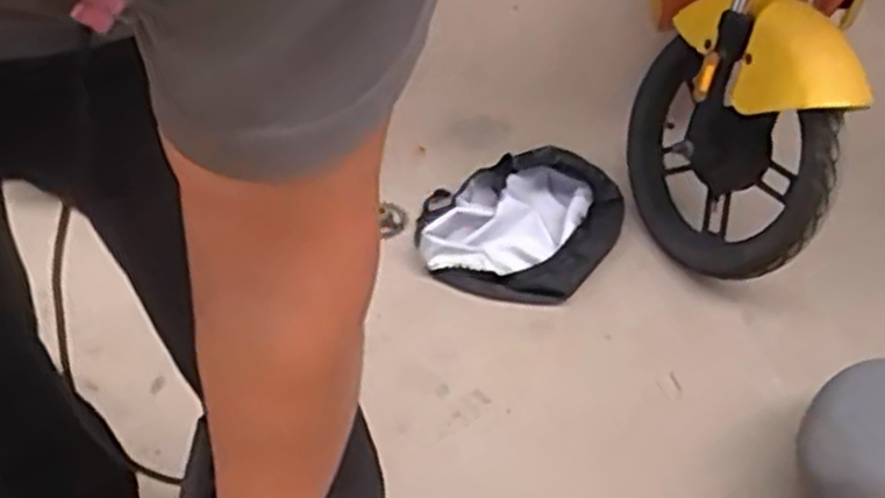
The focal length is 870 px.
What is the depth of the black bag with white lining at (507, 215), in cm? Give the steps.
Edges: (414, 225), (622, 225)
Physical size ≈ 33.8 cm
Size in the image = 622 − 414 = 208 px
Depth = focal length × physical size / size in the image = 870 × 33.8 / 208 = 141.4 cm
